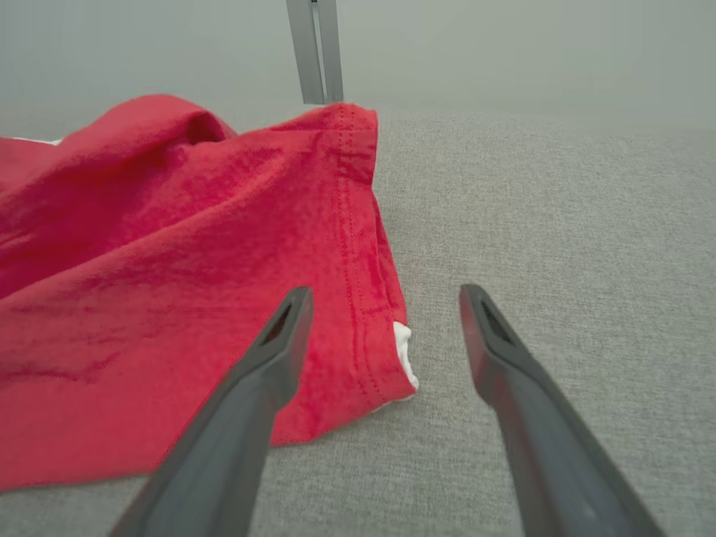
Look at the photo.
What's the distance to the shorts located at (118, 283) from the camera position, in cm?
15.1 centimeters
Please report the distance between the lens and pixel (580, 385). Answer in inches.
5.9 inches
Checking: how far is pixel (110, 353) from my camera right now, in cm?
15.7 centimeters
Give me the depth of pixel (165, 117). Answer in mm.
164 millimeters
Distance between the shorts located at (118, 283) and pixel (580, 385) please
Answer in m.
0.195 meters
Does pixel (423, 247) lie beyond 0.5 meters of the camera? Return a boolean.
False
